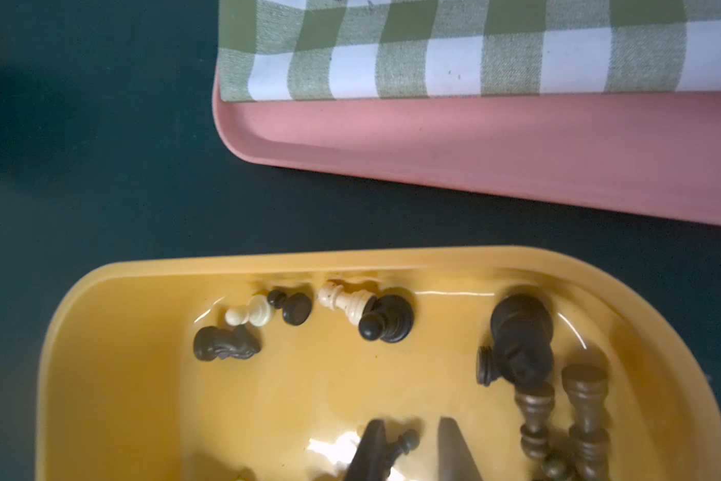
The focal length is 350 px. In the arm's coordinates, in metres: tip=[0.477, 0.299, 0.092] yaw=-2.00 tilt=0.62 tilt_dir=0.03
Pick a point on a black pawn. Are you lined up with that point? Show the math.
Black pawn: at (385, 323)
Where the gripper would land if lowered straight down: (448, 375)
Offset right in the picture ≈ -0.023 m
Offset up in the picture ≈ 0.024 m
Picture right, in the arm's axes = (cos(yaw), sin(yaw)) = (cos(-2.00), sin(-2.00)) = (-0.416, -0.909)
Picture up, in the arm's axes = (-sin(yaw), cos(yaw)) = (0.909, -0.416)
Move = offset right · picture right + offset up · picture up = -0.023 · (-0.416, -0.909) + 0.024 · (0.909, -0.416) = (0.031, 0.011) m
New position = tip + move = (0.477, 0.299) + (0.031, 0.011) = (0.508, 0.310) m
Length of the move = √(0.031² + 0.011²) = 0.033 m
Lined up (within 0.02 m)? 0.033 ≥ 0.02, so no
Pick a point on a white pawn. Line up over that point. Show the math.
White pawn: at (258, 310)
Where the gripper would land if lowered straight down: (448, 375)
Offset right in the picture ≈ -0.099 m
Offset up in the picture ≈ 0.025 m
Picture right, in the arm's axes = (cos(yaw), sin(yaw)) = (cos(-2.00), sin(-2.00)) = (-0.416, -0.909)
Picture up, in the arm's axes = (-sin(yaw), cos(yaw)) = (0.909, -0.416)
Move = offset right · picture right + offset up · picture up = -0.099 · (-0.416, -0.909) + 0.025 · (0.909, -0.416) = (0.064, 0.080) m
New position = tip + move = (0.477, 0.299) + (0.064, 0.080) = (0.541, 0.379) m
Length of the move = √(0.064² + 0.080²) = 0.102 m
Lined up before moving (within 0.02 m)? 0.102 ≥ 0.02, so no
